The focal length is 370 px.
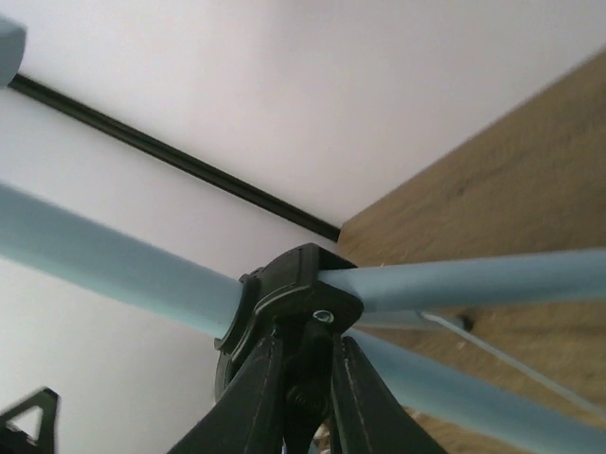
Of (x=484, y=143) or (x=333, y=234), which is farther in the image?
(x=333, y=234)

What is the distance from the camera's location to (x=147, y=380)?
667mm

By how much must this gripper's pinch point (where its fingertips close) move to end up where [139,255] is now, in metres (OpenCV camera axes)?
(-0.045, -0.027, 0.004)

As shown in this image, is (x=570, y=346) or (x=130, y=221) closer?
(x=570, y=346)

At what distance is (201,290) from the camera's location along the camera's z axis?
4.08 inches

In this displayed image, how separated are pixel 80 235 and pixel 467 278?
10.2 centimetres

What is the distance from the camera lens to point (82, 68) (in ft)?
2.15

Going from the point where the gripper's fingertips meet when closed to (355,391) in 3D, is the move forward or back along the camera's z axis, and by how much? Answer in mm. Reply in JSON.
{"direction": "back", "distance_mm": 31}

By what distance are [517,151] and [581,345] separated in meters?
0.24

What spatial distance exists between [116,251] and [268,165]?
66.6cm

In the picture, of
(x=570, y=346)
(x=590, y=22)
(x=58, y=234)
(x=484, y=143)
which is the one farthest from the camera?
(x=484, y=143)

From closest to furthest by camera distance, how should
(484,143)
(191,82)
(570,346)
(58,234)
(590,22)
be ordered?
1. (58,234)
2. (570,346)
3. (590,22)
4. (484,143)
5. (191,82)

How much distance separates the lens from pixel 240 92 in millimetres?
593

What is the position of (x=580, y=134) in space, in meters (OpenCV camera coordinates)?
(0.274, -0.090, 0.358)

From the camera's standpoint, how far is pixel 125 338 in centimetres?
67.6

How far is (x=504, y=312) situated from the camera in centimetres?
35.3

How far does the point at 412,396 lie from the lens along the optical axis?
126 millimetres

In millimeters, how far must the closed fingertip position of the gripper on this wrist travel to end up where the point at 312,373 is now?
4

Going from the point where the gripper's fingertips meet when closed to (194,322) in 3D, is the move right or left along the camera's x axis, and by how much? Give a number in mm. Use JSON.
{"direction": "left", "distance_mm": 32}

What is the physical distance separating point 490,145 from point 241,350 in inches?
19.03

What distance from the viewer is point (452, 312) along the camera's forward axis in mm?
418

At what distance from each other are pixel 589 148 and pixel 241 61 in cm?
44.3

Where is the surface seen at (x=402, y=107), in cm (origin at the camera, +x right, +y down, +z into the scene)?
(14.6, -17.1, 52.7)

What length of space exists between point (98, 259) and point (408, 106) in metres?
0.51

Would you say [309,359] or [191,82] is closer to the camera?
[309,359]

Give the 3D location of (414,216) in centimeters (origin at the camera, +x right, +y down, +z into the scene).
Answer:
(17.9, -1.7, 58.6)

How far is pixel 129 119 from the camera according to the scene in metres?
0.75
